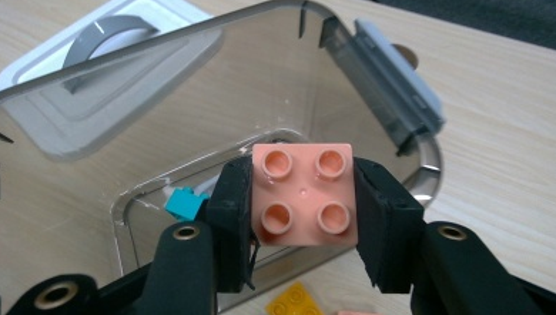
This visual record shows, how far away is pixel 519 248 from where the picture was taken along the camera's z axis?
25.3 cm

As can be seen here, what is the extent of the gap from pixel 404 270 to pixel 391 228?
0.040 ft

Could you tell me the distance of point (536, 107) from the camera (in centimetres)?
31.5

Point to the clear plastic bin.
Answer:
(392, 87)

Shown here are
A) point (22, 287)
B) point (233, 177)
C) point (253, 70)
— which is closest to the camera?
point (233, 177)

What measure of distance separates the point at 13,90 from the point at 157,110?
86 mm

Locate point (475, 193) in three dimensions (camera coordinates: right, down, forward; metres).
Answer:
(0.176, 0.032, 0.276)

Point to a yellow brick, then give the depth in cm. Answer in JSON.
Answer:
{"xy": [295, 310], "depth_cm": 22.0}

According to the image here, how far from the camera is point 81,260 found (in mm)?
260

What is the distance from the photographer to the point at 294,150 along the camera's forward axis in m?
0.097

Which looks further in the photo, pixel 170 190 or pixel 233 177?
pixel 170 190

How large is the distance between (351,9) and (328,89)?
0.223m

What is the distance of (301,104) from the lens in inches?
11.00

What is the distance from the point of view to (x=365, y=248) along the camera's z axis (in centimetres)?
8.4

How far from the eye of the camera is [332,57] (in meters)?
0.208

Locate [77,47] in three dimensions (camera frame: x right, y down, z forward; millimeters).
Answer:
(-211, -116, 323)

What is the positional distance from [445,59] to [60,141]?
381mm

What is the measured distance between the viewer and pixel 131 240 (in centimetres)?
26.7

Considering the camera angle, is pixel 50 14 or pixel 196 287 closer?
pixel 196 287

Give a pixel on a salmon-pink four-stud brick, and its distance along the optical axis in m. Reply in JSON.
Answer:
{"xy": [302, 195], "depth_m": 0.094}
